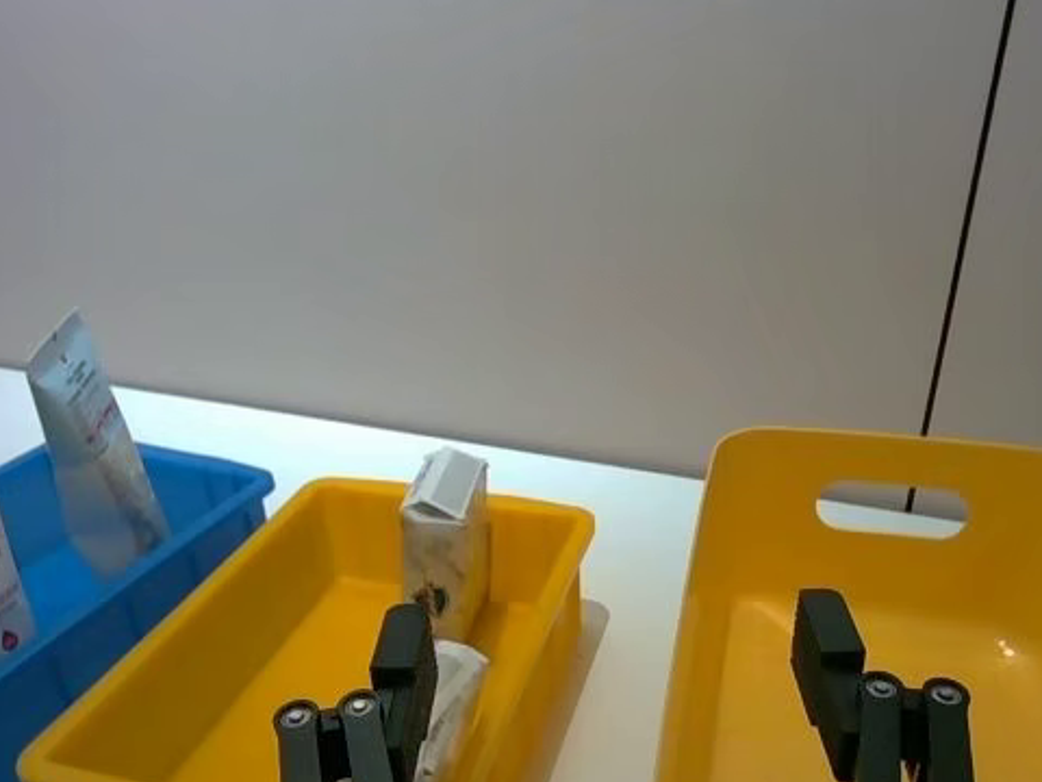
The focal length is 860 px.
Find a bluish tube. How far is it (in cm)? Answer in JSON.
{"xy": [90, 442], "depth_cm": 44.4}
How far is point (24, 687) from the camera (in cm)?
38.5
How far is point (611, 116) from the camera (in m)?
0.542
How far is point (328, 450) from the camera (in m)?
0.692
